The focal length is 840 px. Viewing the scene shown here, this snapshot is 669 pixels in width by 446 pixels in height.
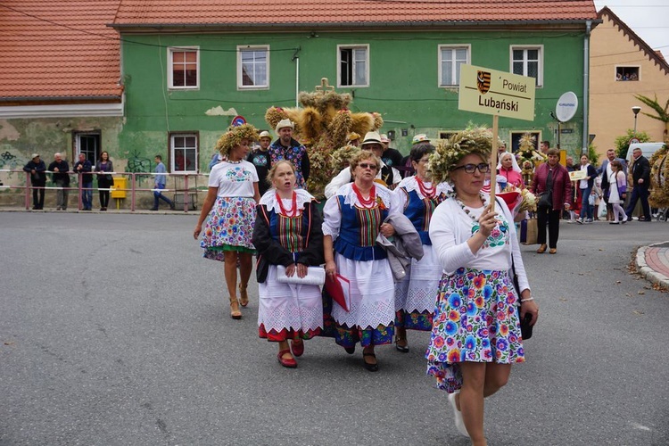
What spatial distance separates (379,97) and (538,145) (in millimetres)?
6290

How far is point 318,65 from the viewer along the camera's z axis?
30.8 meters

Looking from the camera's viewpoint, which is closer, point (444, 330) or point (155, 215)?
point (444, 330)

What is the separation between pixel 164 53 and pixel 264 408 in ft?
89.6

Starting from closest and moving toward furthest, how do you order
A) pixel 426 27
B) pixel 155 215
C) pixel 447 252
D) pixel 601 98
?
pixel 447 252 < pixel 155 215 < pixel 426 27 < pixel 601 98

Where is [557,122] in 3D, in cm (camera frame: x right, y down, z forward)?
(818, -369, 3092)

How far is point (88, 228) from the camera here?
59.9 ft

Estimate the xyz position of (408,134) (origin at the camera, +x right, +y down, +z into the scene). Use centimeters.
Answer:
(272, -328, 3106)

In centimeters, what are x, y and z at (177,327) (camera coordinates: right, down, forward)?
(-150, 100, 805)

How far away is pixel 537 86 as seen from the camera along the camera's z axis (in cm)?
3094

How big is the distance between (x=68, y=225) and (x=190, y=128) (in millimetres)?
12445

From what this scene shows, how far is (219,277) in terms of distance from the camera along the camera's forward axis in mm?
11391

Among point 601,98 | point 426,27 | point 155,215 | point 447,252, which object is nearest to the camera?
point 447,252

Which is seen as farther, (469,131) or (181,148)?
(181,148)

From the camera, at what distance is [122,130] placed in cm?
3108

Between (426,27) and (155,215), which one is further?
(426,27)

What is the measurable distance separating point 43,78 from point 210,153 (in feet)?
23.2

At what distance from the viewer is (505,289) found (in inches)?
178

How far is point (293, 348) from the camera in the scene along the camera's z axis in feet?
23.3

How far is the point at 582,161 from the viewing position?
80.6 feet

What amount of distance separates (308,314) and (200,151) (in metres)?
25.0

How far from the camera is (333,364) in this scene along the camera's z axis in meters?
6.87

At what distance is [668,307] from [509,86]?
233 inches
